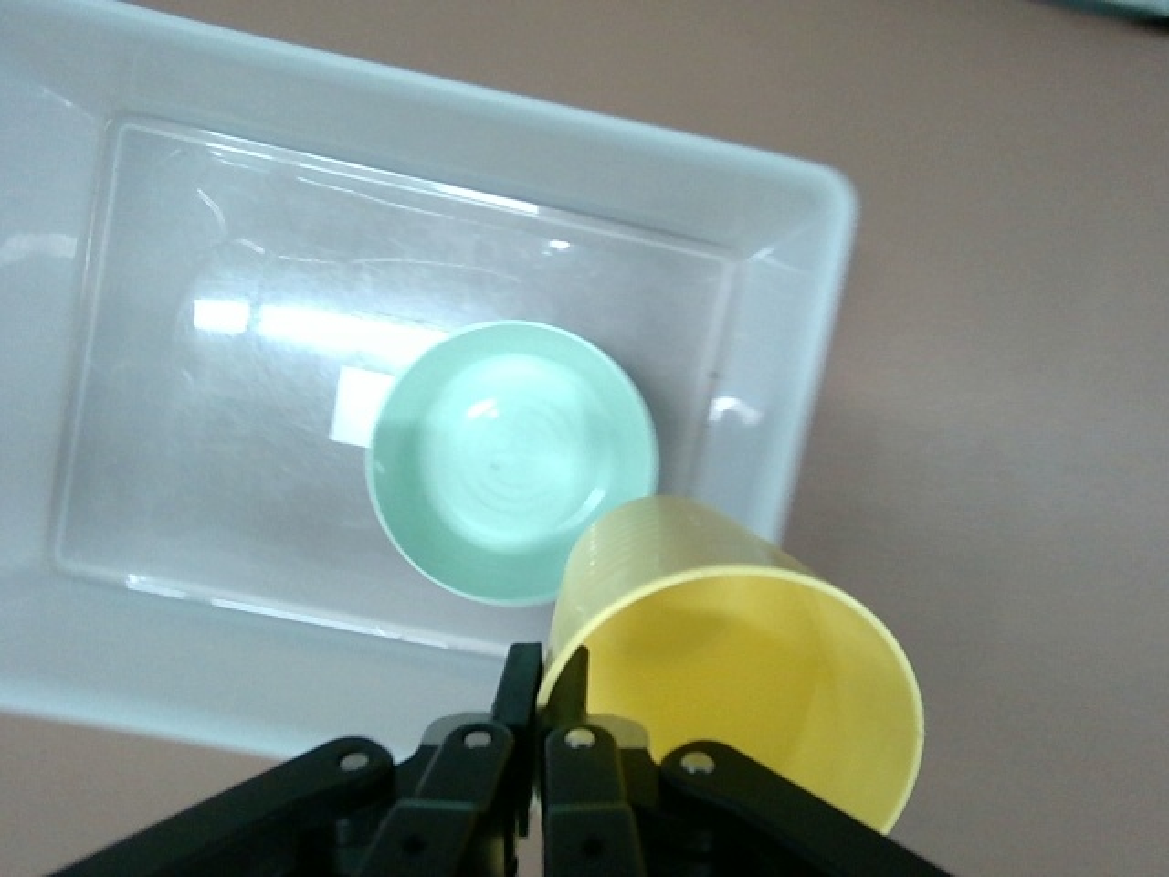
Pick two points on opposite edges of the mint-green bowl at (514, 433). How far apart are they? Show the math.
Physical size ~ 12.9 cm
Edge pixels: (409, 561), (601, 351)
Size in pixels = sqrt((601 - 409)**2 + (561 - 351)**2) = 285 px
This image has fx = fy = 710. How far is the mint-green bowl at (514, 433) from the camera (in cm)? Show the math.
Distance from the camera = focal length * physical size / size in pixels = 710 * 12.9 / 285 = 32.1 cm
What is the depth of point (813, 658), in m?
0.19
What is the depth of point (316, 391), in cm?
33.5
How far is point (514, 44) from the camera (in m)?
0.33
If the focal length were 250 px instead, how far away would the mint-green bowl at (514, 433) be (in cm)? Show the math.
Distance from the camera = focal length * physical size / size in pixels = 250 * 12.9 / 285 = 11.3 cm
